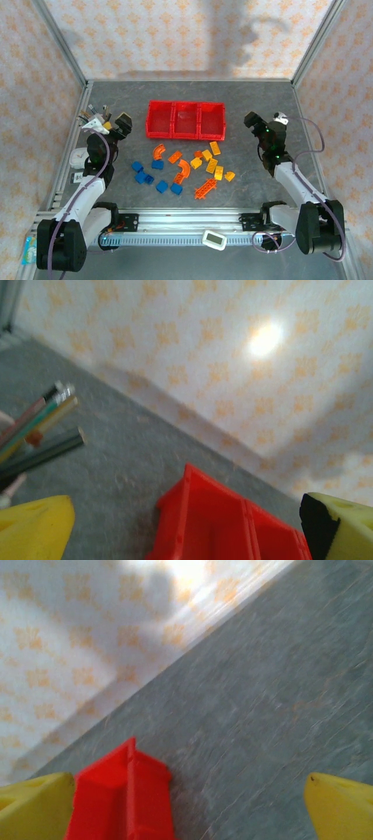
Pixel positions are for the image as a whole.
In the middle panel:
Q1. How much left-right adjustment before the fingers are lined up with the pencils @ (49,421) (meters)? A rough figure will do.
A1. Left by 0.11 meters

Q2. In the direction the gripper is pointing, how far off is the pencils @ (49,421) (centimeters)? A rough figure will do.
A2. 9 centimeters

